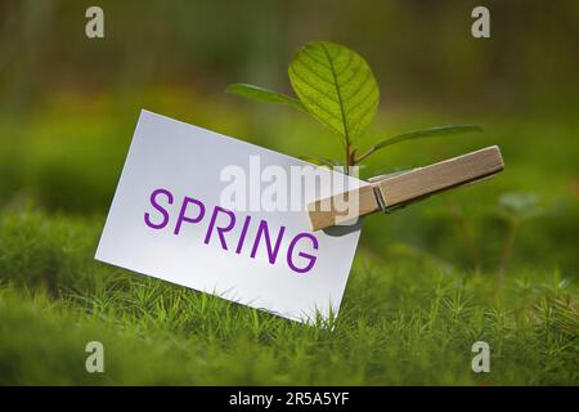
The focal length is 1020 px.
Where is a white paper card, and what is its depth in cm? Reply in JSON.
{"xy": [193, 216], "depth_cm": 38.8}
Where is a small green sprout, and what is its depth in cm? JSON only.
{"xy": [339, 98], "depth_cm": 37.9}
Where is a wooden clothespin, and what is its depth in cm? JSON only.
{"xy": [405, 187], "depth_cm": 36.7}
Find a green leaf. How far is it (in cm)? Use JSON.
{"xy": [420, 137], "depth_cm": 37.4}
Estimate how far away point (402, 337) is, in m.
0.365
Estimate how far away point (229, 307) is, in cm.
38.0
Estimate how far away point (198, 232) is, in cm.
38.7
